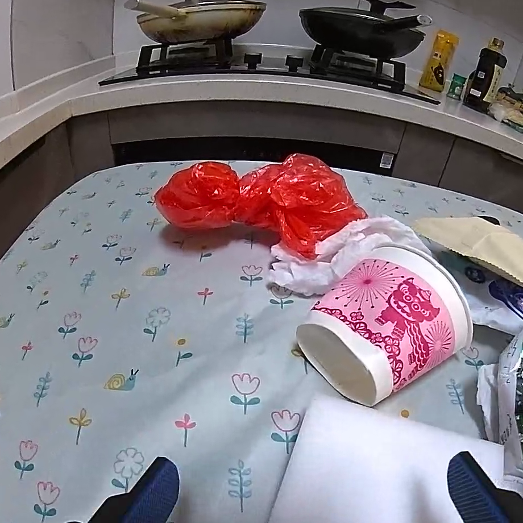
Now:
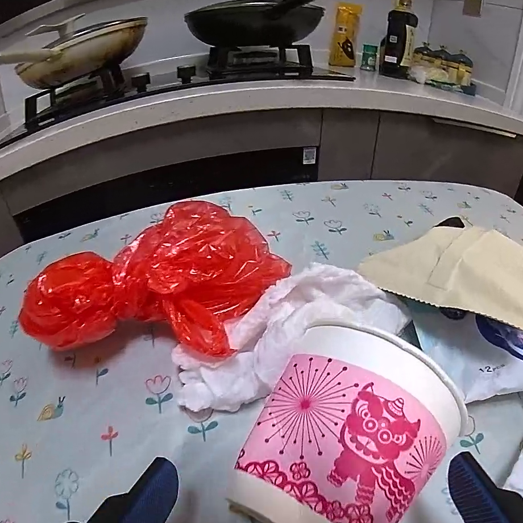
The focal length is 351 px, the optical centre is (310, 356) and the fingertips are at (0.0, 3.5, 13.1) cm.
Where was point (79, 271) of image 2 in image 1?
[220, 173]
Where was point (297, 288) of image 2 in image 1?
[370, 228]
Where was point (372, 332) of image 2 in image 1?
[418, 253]
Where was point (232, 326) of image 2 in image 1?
[319, 242]
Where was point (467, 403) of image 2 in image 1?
[472, 322]
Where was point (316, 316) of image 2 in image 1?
[382, 241]
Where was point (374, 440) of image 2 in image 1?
[409, 306]
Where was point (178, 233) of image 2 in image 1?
[297, 171]
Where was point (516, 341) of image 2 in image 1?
[514, 305]
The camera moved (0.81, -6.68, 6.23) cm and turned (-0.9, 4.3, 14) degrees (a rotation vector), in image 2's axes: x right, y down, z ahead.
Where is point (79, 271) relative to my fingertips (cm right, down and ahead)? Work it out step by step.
Same point in image 1: (220, 173)
Lens distortion: too large to triangulate
Depth ≈ 14.0 cm
Right of the camera ≈ -11.2 cm
Down from the camera ≈ -4.1 cm
Offset = (right, down, depth) - fingertips = (-11.2, -4.1, 14.0) - (0.0, 3.5, 13.1) = (-11.2, -7.6, 0.9) cm
Between the fingers? no
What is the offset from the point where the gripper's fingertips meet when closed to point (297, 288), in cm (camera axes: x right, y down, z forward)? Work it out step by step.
Same point in image 1: (370, 228)
Lens distortion: too large to triangulate
Depth ≈ 16.9 cm
Right of the camera = (x - centre x) × depth / focal length = (297 - 310) × 16.9 / 351 = -0.6 cm
Down from the camera = (y - centre y) × depth / focal length = (288 - 356) × 16.9 / 351 = -3.3 cm
Offset = (right, down, depth) - fingertips = (-0.6, -3.3, 16.9) - (0.0, 3.5, 13.1) = (-0.6, -6.8, 3.8) cm
Between the fingers? no
